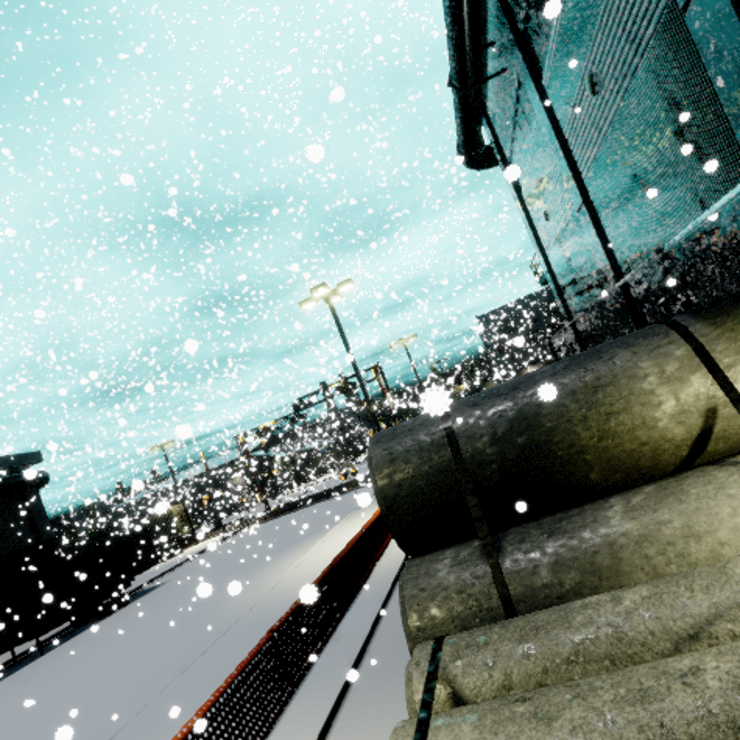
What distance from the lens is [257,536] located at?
114 ft

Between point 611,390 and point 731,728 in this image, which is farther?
point 611,390

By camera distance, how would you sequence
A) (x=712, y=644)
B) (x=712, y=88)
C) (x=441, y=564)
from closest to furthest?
1. (x=712, y=644)
2. (x=441, y=564)
3. (x=712, y=88)

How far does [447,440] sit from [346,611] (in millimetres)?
6456

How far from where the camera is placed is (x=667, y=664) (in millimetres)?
2784

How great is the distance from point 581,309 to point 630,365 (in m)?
14.5

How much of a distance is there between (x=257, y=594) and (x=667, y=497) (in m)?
15.3

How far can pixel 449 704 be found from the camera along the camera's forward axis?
355 centimetres

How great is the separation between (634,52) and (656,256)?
3809 millimetres

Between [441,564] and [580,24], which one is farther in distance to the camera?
[580,24]

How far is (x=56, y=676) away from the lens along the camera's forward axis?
16.2 metres

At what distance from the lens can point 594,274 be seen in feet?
54.4

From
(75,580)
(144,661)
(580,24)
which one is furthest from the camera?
(75,580)

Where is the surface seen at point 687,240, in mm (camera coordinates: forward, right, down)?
(9934, 6071, -2392)

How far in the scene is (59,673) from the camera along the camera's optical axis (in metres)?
16.5

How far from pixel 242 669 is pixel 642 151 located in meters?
11.9

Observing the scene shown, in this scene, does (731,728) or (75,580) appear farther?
(75,580)

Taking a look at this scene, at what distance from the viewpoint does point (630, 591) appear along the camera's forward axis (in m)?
3.76

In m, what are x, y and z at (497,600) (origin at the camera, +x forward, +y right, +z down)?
(5.42, 1.44, 2.63)

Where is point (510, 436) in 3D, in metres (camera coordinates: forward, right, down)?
(6.43, 1.81, 0.91)

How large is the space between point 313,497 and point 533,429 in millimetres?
41470

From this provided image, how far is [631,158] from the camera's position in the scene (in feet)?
36.1

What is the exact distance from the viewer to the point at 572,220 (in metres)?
16.7
